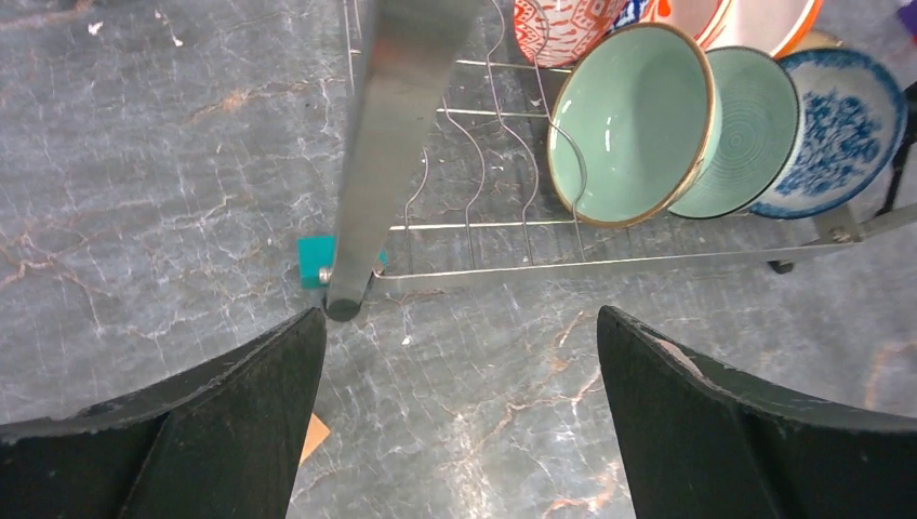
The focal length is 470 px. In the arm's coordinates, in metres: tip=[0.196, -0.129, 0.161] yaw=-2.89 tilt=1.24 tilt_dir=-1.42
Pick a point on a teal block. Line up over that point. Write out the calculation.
Teal block: at (313, 260)
Going straight down, the gripper lands at: (389, 373)
Error right in the picture ≈ -0.052 m
Error up in the picture ≈ 0.063 m
Picture right, in the arm's axes = (cos(yaw), sin(yaw)) = (cos(-2.89), sin(-2.89)) = (-0.969, -0.249)
Picture up, in the arm's axes = (-sin(yaw), cos(yaw)) = (0.249, -0.969)
Move = error right × picture right + error up × picture up = -0.052 × (-0.969, -0.249) + 0.063 × (0.249, -0.969) = (0.066, -0.048) m
Goal = tip + move = (0.196, -0.129) + (0.066, -0.048) = (0.262, -0.177) m
Distance to move = √(0.066² + (-0.048)²) = 0.082 m
Lined up before moving (within 0.02 m)? 0.082 ≥ 0.02, so no
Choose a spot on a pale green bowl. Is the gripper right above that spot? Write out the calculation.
Pale green bowl: at (633, 120)
Going straight down, the gripper lands at: (389, 373)
Error right in the picture ≈ 0.140 m
Error up in the picture ≈ 0.157 m
Picture right, in the arm's axes = (cos(yaw), sin(yaw)) = (cos(-2.89), sin(-2.89)) = (-0.969, -0.249)
Picture up, in the arm's axes = (-sin(yaw), cos(yaw)) = (0.249, -0.969)
Move = error right × picture right + error up × picture up = 0.140 × (-0.969, -0.249) + 0.157 × (0.249, -0.969) = (-0.097, -0.187) m
Goal = tip + move = (0.196, -0.129) + (-0.097, -0.187) = (0.099, -0.316) m
Distance to move = √((-0.097)² + (-0.187)²) = 0.211 m
Lined up (within 0.02 m)? 0.211 ≥ 0.02, so no
